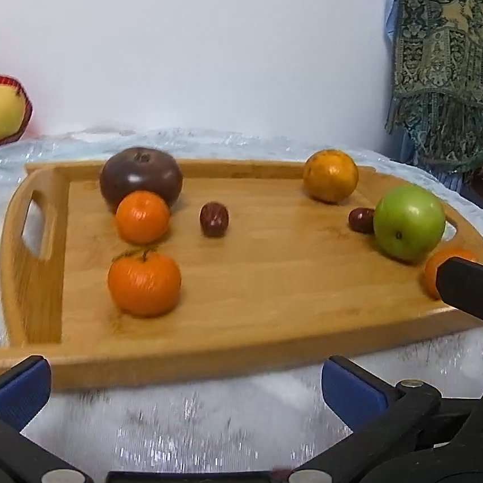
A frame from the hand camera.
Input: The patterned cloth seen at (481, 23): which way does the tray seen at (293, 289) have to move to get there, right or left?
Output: right
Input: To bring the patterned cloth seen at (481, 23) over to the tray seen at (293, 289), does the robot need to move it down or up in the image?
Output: down
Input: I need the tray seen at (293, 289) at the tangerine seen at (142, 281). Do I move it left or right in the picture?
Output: left
